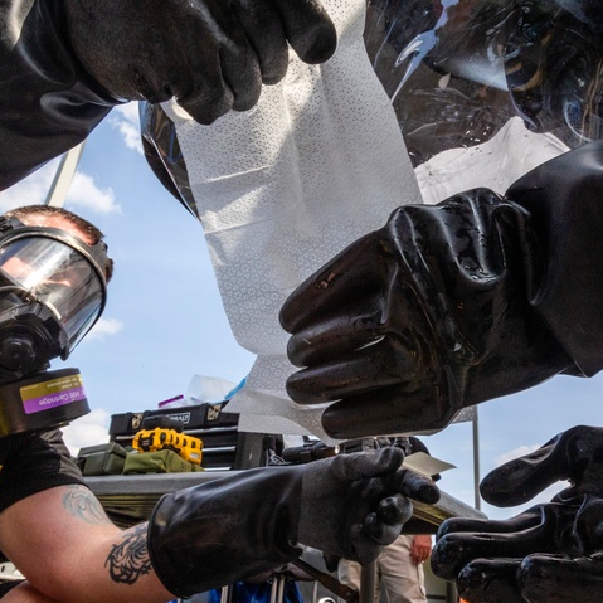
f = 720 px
Which one is more distant from the lens: the full-face gas mask or the black rubber glove at (x=557, y=271)? The full-face gas mask.
